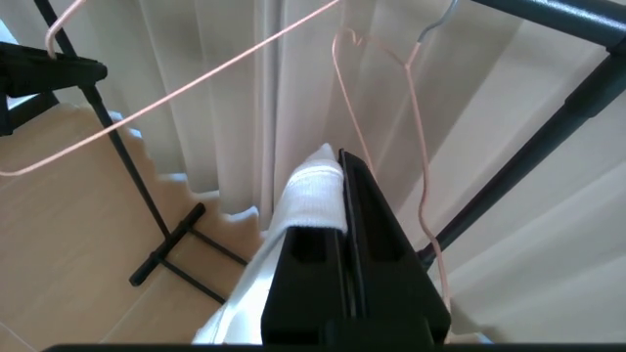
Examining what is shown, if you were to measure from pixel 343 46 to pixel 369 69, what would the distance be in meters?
0.07

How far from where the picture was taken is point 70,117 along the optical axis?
1462 mm

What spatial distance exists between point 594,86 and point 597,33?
0.123 feet

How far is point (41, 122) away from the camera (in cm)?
142.4

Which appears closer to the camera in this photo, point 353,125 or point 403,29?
point 403,29

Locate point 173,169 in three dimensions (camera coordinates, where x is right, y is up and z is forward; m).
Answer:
(-0.613, 0.020, 1.415)

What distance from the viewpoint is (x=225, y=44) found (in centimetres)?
66.6

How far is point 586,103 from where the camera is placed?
0.22m

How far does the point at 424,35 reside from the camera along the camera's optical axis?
0.51 m

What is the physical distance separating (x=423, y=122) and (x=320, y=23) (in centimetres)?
28.6

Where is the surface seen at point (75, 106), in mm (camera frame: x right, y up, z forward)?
(-1125, 325, 1502)

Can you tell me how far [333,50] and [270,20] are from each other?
0.13 metres

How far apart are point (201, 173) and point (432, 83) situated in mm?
993

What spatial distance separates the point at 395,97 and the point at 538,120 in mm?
248

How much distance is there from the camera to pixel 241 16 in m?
0.60

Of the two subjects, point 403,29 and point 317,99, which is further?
point 317,99

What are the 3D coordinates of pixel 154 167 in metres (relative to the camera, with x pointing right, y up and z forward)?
(-0.699, 0.028, 1.409)

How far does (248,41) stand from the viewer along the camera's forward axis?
65.0 cm

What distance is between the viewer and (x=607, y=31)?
193 millimetres

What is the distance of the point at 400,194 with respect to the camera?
0.85m
